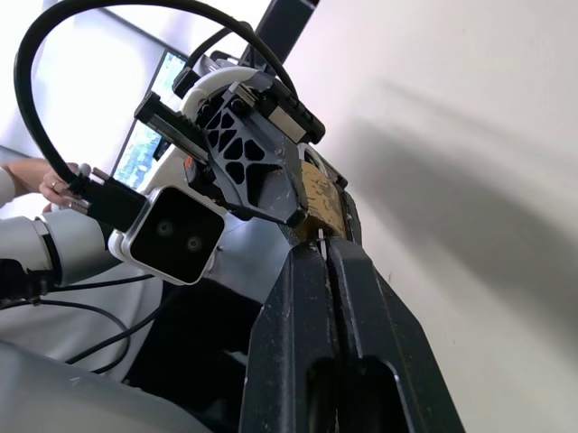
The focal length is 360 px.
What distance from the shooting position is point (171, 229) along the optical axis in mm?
166

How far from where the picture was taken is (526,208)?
0.526 feet

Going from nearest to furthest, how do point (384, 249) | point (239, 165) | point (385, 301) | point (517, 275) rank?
point (385, 301) < point (239, 165) < point (517, 275) < point (384, 249)

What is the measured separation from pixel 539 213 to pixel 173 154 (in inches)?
6.50

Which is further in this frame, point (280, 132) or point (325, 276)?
point (280, 132)

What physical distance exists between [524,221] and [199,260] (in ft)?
0.502

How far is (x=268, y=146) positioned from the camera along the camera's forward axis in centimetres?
10.1

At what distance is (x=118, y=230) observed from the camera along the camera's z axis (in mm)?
160

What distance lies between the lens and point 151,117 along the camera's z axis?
127 millimetres

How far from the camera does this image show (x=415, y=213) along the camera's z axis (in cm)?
22.4

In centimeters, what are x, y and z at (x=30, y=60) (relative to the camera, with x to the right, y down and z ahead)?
(-8.9, -5.5, 12.3)

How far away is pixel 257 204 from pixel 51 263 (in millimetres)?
229

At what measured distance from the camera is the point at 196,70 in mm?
199

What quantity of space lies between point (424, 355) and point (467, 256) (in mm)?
138

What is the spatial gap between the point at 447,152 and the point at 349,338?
193 mm

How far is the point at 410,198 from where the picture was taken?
9.19 inches

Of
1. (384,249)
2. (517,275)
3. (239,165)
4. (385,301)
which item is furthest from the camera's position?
(384,249)

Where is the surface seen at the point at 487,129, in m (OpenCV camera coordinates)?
(0.113, -0.048, 0.197)

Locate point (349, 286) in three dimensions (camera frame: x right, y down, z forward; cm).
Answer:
(1.2, 1.3, 6.7)

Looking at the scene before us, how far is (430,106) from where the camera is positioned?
249 millimetres

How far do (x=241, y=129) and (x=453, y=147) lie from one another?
0.157 m

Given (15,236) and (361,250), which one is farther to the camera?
(15,236)
